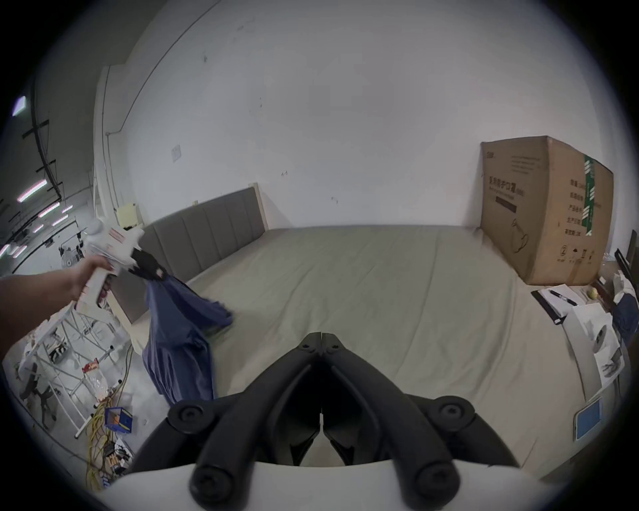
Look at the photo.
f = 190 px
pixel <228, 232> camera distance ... 43.3 inches.
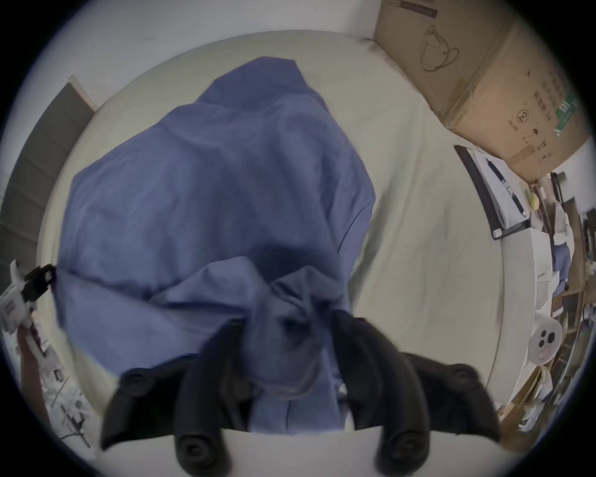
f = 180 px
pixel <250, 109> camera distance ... 9.1 inches.
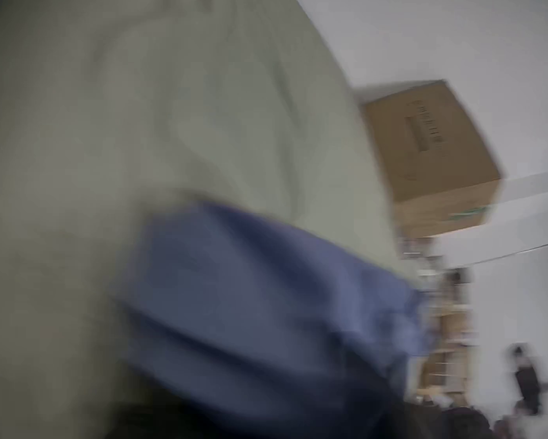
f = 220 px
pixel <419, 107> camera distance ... 32.2 inches.
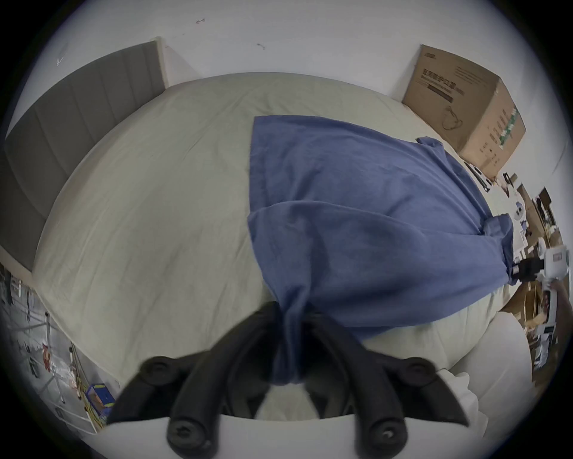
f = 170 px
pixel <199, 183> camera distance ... 7.5 inches.
